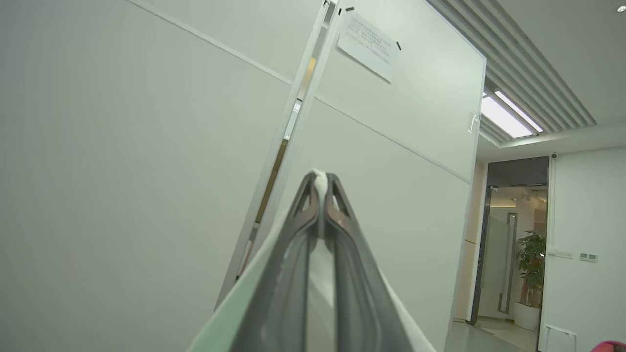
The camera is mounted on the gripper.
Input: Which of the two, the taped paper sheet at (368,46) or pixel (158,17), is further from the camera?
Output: The taped paper sheet at (368,46).
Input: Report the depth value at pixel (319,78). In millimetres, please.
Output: 841 mm.
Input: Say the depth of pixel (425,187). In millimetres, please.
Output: 1075 mm.
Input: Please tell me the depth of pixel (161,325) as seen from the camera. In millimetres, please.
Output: 605 mm.
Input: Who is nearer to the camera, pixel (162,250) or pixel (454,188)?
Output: Pixel (162,250).
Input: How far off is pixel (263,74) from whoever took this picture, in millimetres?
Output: 771 mm.
